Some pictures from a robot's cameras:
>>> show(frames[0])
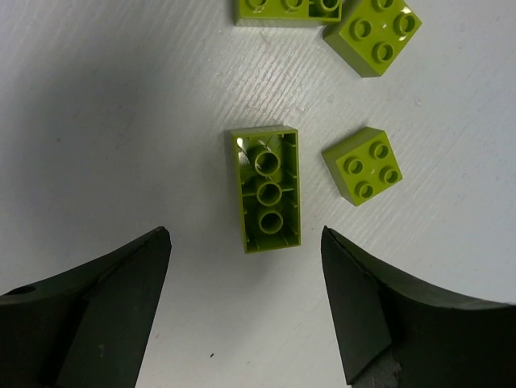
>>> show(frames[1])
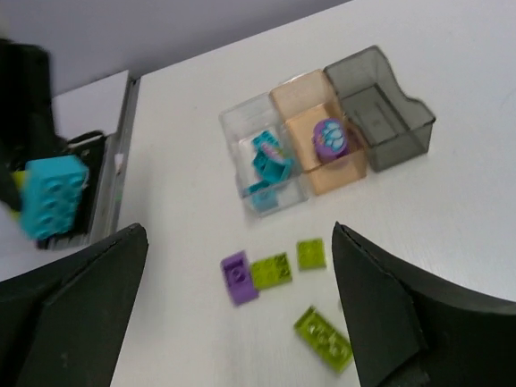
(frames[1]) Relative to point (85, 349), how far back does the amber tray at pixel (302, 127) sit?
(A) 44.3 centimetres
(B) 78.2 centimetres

(A)

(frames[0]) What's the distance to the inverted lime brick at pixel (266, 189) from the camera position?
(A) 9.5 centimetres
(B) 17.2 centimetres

(B)

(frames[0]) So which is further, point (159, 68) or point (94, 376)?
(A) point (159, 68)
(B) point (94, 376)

(A)

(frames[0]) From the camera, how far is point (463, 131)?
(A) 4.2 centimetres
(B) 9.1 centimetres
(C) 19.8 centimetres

(C)

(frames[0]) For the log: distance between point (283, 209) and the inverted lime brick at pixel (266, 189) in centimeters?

1.5 centimetres

